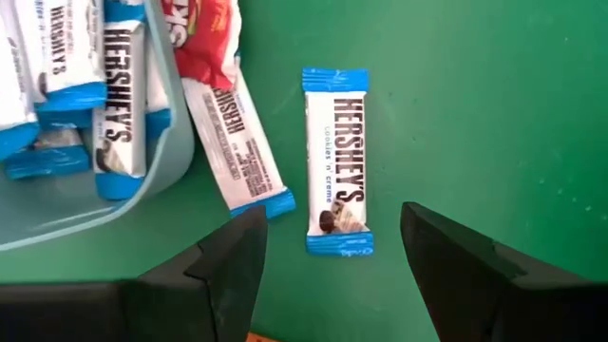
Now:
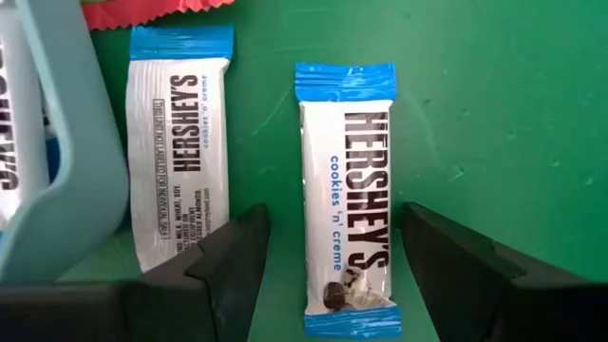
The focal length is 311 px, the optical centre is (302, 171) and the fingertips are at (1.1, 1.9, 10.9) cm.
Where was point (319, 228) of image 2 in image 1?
[317, 173]
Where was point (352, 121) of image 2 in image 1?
[339, 104]
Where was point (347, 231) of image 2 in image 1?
[335, 176]
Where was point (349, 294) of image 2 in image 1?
[336, 219]
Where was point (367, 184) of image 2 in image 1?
[348, 145]
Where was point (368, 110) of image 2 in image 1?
[349, 97]
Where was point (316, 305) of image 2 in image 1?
[315, 228]
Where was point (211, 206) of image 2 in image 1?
[259, 150]
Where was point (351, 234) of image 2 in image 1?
[338, 178]
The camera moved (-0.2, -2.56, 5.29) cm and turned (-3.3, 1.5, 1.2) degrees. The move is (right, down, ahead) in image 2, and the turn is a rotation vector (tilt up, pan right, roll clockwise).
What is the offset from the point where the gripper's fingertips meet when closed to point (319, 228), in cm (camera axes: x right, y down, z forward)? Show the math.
Same point in image 1: (317, 173)
Lens distortion: small
With the camera's turn undone = (317, 173) rotated by (3.3, -1.5, -1.2) degrees = (309, 155)
Shift in y = 155 - 228 = -73 px
Pixels from centre = 155 - 171 = -16 px
Depth = (focal length * move down - pixels from centre * move ahead) / shift = (311 * (-2.56) - (-16) * 5.29) / (-73) = (-796.16 - (-84.64)) / (-73) = -711.52 / (-73) = 9.7 cm
Right of the camera = (x - centre x) * depth / focal length = (319 - 302) * 9.7 / 311 = 0.5 cm
Down from the camera = (y - centre y) * depth / focal length = (228 - 171) * 9.7 / 311 = 1.8 cm
Offset = (right, down, depth) - fingertips = (0.5, 1.8, 9.7) - (1.1, 1.9, 10.9) = (-0.6, -0.1, -1.2) cm
Between the fingers? yes
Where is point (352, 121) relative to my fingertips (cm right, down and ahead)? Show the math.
Same point in image 1: (339, 104)
Lens distortion: small
With the camera's turn undone = (339, 104) rotated by (3.3, -1.5, -1.2) degrees = (330, 85)
Shift in y = 85 - 121 = -36 px
Pixels from centre = 85 - 171 = -86 px
Depth = (focal length * move down - pixels from centre * move ahead) / shift = (311 * (-2.56) - (-86) * 5.29) / (-36) = (-796.16 - (-454.94)) / (-36) = -341.22 / (-36) = 9.5 cm
Right of the camera = (x - centre x) * depth / focal length = (352 - 302) * 9.5 / 311 = 1.5 cm
Down from the camera = (y - centre y) * depth / focal length = (121 - 171) * 9.5 / 311 = -1.5 cm
Offset = (right, down, depth) - fingertips = (1.5, -1.5, 9.5) - (1.1, 1.9, 10.9) = (0.4, -3.4, -1.4) cm
Between the fingers? no
